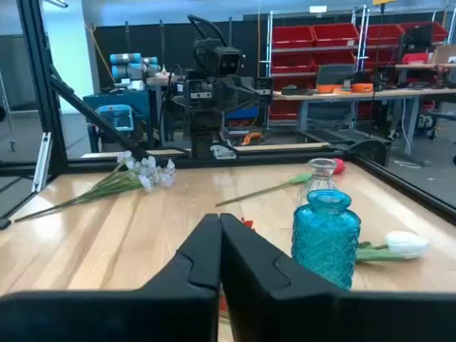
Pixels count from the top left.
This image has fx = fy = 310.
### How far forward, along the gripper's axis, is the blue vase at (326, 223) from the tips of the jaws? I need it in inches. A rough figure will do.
Estimated 5 in.

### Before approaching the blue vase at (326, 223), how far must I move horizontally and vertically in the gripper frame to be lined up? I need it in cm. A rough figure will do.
It's 10 cm right and 7 cm down in the gripper's frame.

